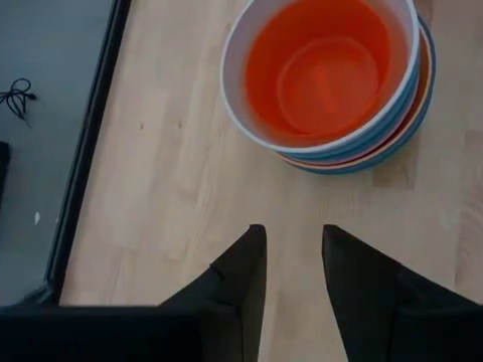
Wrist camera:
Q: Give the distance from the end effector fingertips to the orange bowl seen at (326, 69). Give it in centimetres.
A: 22 cm
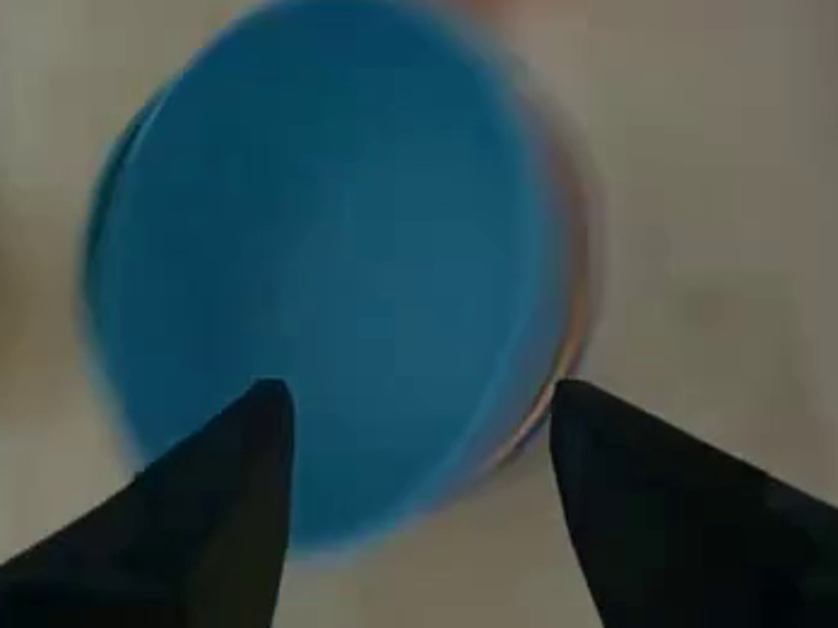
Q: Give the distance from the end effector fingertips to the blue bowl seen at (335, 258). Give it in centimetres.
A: 14 cm
